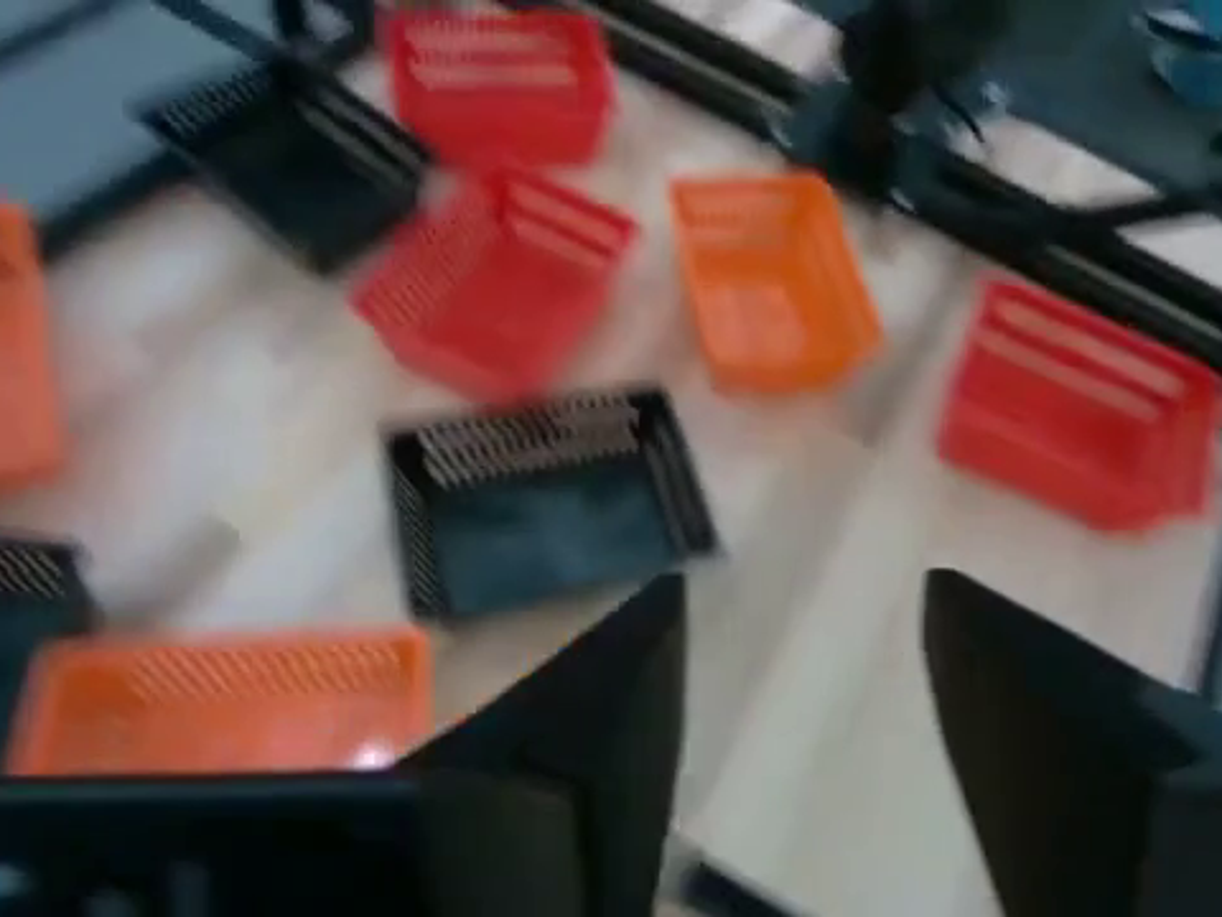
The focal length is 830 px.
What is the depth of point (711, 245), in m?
0.60
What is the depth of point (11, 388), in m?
0.44
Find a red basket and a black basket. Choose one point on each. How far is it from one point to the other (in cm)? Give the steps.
Red basket: pixel (1085, 408), depth ≈ 53.3 cm
Black basket: pixel (548, 495), depth ≈ 48.4 cm
Offset in the image plane ≈ 34.1 cm
Depth offset = 53.3 − 48.4 = 4.9 cm
Straight-line distance = √(offset in the image plane² + depth offset²) = √(34.1² + 4.9²) = 34.5 cm
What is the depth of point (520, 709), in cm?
6.8
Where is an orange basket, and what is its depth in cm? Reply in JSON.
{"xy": [785, 317], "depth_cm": 58.1}
